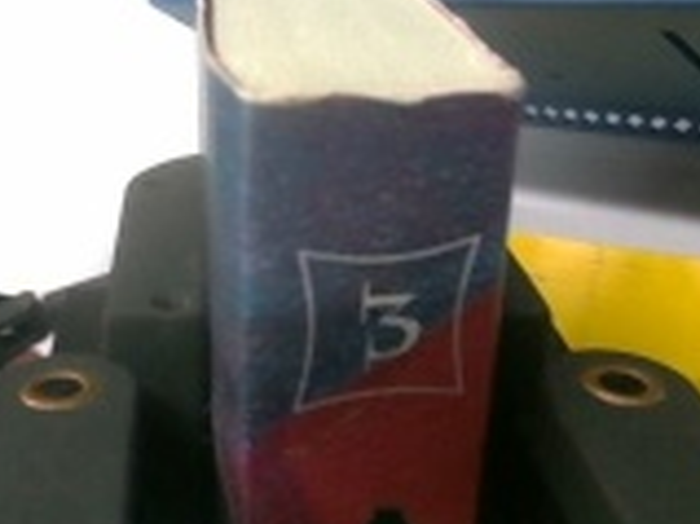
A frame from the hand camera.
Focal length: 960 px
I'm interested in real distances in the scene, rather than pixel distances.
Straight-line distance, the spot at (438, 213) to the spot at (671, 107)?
20.1 cm.
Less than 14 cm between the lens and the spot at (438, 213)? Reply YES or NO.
YES.
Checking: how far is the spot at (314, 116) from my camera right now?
5.9 cm.
